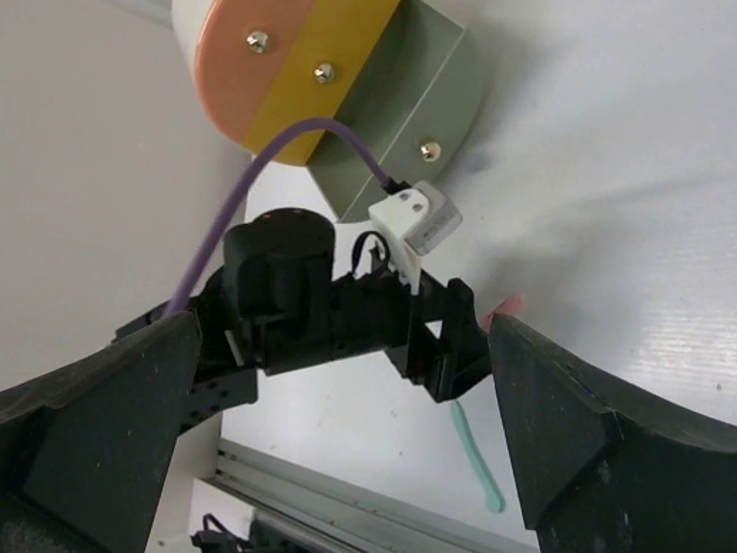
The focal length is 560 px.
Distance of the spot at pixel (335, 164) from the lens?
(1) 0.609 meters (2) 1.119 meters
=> (1) 0.609 meters
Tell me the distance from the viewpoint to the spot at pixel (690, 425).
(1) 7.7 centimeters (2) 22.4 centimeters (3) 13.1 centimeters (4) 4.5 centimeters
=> (1) 7.7 centimeters
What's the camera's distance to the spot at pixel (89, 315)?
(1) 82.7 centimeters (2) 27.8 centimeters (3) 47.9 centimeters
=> (1) 82.7 centimeters
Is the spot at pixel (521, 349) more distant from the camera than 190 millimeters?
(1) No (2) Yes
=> (1) No
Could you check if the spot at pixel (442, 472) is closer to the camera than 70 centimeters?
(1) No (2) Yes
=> (2) Yes
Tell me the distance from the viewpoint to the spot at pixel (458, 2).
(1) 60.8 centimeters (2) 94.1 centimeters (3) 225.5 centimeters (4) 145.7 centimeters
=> (1) 60.8 centimeters
